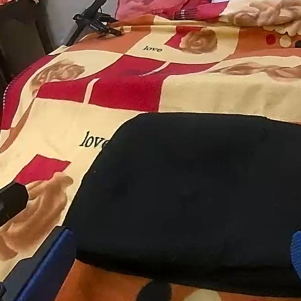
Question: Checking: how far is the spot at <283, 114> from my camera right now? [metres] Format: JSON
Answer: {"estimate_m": 0.284}

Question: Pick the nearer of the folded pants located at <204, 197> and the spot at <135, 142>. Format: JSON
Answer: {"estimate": "folded pants located at <204, 197>"}

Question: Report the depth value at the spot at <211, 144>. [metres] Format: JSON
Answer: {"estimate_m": 0.235}

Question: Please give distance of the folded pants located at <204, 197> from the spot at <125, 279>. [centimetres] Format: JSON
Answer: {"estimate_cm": 9.4}

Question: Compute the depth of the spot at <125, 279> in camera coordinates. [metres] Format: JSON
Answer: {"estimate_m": 0.216}

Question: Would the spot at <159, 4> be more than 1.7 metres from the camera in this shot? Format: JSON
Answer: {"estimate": false}

